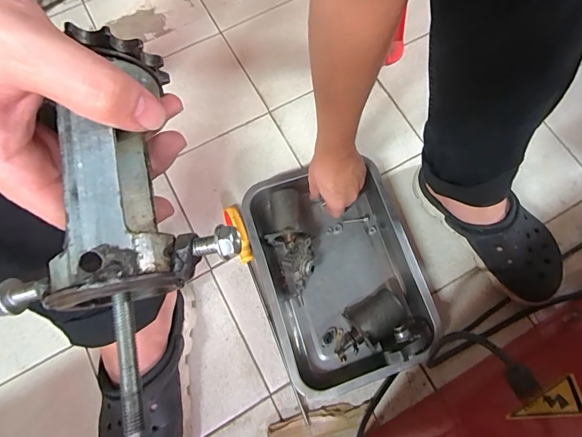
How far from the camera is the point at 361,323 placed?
49.6 cm

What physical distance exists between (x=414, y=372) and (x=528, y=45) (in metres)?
0.427

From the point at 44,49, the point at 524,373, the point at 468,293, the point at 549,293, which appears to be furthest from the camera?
the point at 468,293

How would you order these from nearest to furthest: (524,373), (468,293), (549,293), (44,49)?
(44,49), (524,373), (549,293), (468,293)

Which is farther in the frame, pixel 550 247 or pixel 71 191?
pixel 550 247

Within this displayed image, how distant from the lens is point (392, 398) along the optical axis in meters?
0.513

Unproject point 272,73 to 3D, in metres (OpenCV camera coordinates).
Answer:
(-0.030, -0.266, 0.696)

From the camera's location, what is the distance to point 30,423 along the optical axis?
22.26 inches

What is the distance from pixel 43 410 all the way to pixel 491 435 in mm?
602

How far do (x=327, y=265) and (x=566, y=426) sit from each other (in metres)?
0.391

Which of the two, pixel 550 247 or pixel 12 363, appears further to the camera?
pixel 12 363

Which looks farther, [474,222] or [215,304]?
[215,304]

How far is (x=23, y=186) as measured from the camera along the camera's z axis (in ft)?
0.532

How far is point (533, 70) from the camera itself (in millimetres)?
301

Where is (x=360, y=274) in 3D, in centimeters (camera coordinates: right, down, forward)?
(10.7, 8.5, 56.8)

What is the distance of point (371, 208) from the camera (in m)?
0.583

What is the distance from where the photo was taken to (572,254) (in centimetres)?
54.4

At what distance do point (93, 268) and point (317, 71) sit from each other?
1.002 ft

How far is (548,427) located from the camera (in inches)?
18.69

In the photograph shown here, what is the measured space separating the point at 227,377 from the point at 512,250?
0.436 meters

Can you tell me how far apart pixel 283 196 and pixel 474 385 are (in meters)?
0.391

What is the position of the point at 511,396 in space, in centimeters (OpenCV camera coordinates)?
(30.9, 24.9, 50.0)

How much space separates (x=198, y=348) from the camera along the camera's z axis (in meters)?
0.558
